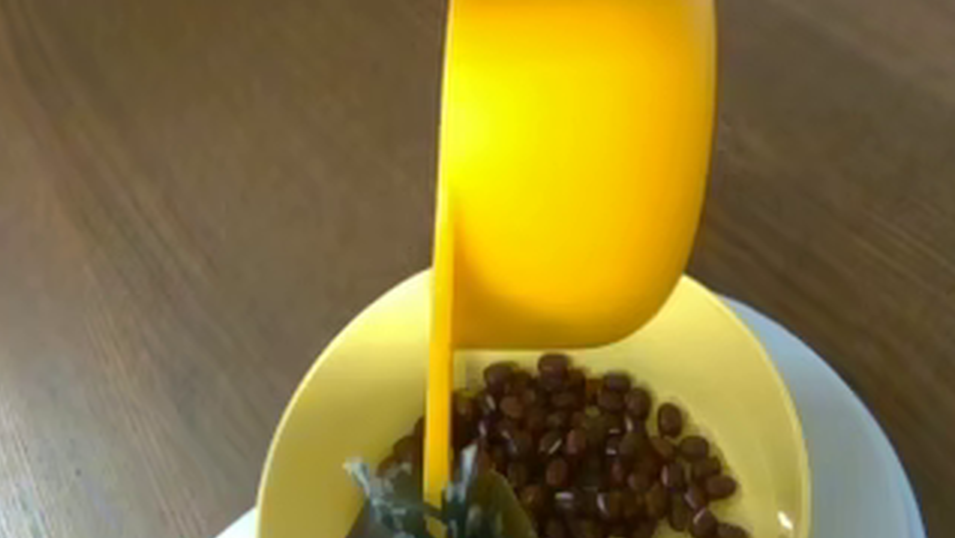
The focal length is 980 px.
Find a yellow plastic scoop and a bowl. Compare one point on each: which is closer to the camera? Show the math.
Yellow plastic scoop: at (575, 112), depth ≈ 10.4 cm
Bowl: at (695, 356), depth ≈ 23.6 cm
Compare the depths: 10.4 < 23.6
Answer: yellow plastic scoop
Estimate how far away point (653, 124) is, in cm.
10.5
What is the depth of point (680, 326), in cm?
23.5
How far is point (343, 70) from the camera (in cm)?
44.3
